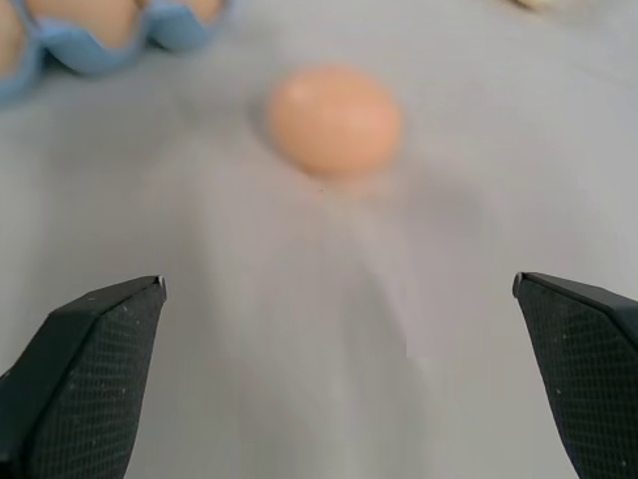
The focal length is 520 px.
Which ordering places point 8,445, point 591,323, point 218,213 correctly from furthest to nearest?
point 218,213 → point 591,323 → point 8,445

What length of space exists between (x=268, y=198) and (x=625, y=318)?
133 millimetres

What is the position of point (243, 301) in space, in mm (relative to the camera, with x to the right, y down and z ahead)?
(-23, 19, 159)

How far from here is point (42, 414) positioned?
2.28 inches

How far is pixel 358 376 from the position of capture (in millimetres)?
148

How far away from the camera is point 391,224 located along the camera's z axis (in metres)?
0.190

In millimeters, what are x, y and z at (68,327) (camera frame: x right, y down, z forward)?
(-35, 12, 70)

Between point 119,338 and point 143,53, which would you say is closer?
point 119,338

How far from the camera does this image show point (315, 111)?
18.3cm

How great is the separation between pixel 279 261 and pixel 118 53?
4.39 inches

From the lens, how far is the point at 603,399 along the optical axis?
74 mm

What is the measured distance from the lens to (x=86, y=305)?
0.257 ft

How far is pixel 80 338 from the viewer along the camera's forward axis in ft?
0.222

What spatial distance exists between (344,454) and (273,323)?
4.3cm

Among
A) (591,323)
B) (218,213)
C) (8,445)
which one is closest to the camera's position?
(8,445)

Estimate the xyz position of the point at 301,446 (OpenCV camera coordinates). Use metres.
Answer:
(-0.005, 0.054, 0.133)

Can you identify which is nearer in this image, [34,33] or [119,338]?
[119,338]

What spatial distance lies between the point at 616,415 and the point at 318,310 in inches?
3.92

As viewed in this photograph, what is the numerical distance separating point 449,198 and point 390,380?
3.31 inches

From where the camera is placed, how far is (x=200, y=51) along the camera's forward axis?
0.241m

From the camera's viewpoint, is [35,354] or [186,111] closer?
[35,354]

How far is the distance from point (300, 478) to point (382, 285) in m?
0.067

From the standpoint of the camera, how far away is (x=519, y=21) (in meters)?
0.318
